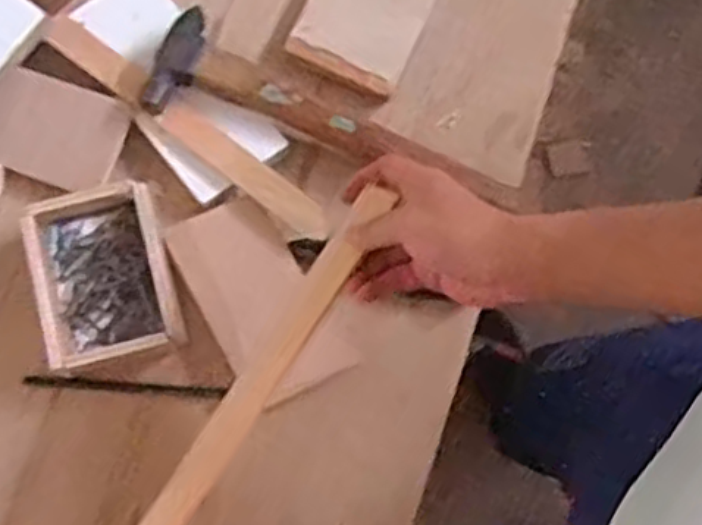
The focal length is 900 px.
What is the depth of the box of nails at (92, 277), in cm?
68.8
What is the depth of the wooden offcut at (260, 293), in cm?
69.1
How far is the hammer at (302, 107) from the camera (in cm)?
70.5
